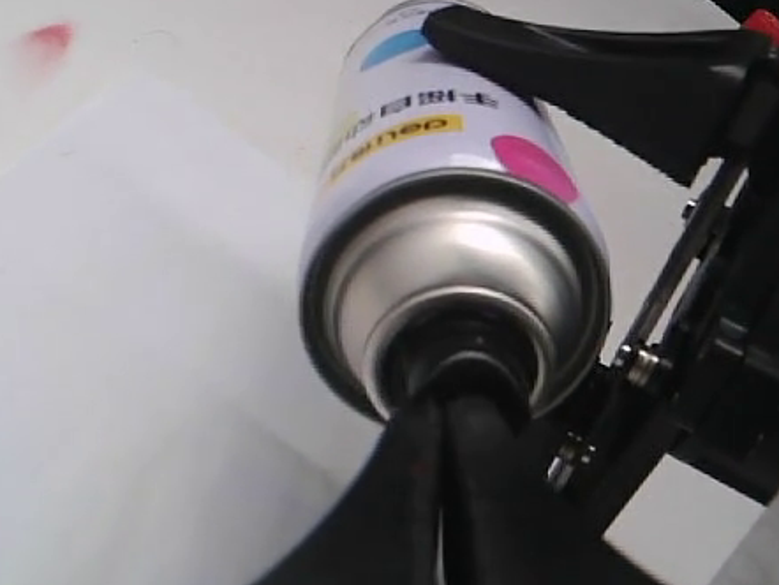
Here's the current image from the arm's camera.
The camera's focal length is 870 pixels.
Input: How far is the paper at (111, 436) from the end of the gripper fingers? Give it in cm.
Output: 16.6
Input: How far is the can from the end of the gripper fingers? Give it in cm.
Output: 4.8
